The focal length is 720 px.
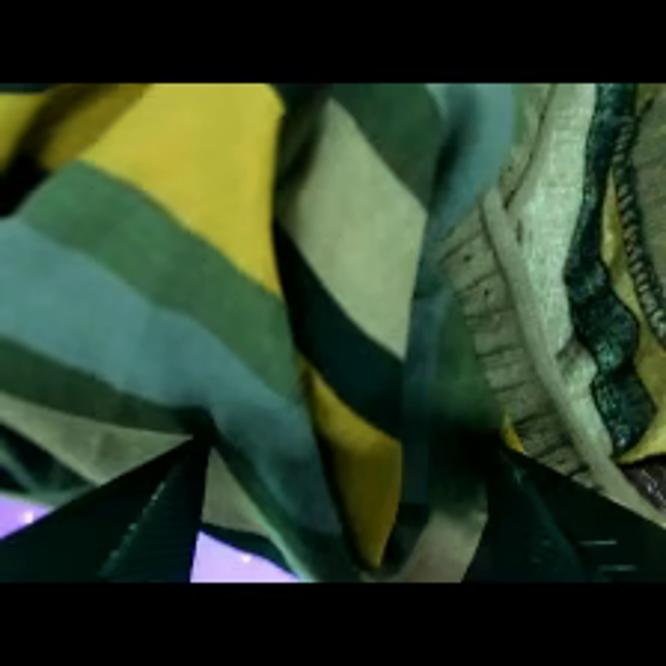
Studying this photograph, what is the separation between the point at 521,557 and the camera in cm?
10.4

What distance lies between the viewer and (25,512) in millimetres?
137
